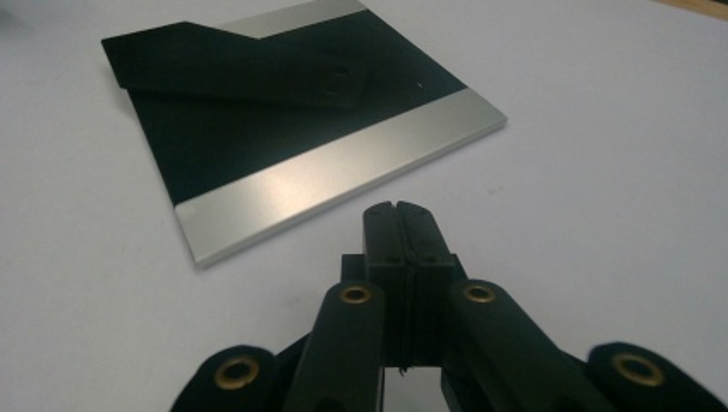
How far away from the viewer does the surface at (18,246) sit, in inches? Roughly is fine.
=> Its depth is about 6 in.
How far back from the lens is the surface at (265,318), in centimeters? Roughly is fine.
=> Roughly 13 cm.
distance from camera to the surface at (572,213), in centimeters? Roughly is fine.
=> Depth: 16 cm.
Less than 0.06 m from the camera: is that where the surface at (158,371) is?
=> No
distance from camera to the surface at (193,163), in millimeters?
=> It's about 164 mm away.
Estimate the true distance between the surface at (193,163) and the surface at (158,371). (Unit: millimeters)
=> Somewhere around 86 mm.
